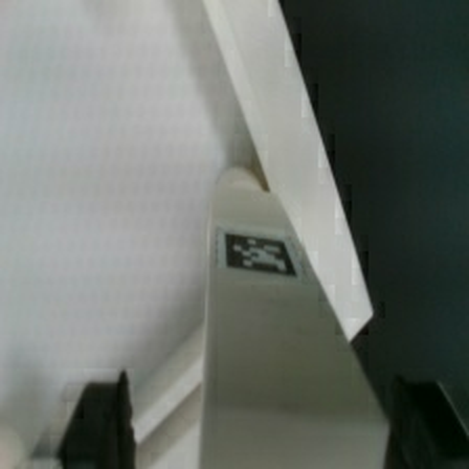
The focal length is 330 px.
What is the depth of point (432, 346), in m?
0.20
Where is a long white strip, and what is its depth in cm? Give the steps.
Pixel: (252, 38)
Endpoints: (266, 173), (323, 154)
Size in pixels = √((323 - 266)² + (173 - 154)²) = 60 px
True size ≈ 2.7 cm
Distance = focal length × true size / size in pixels = 330 × 2.7 / 60 = 14.9 cm
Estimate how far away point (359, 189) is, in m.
0.18
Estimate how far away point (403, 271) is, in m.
0.19
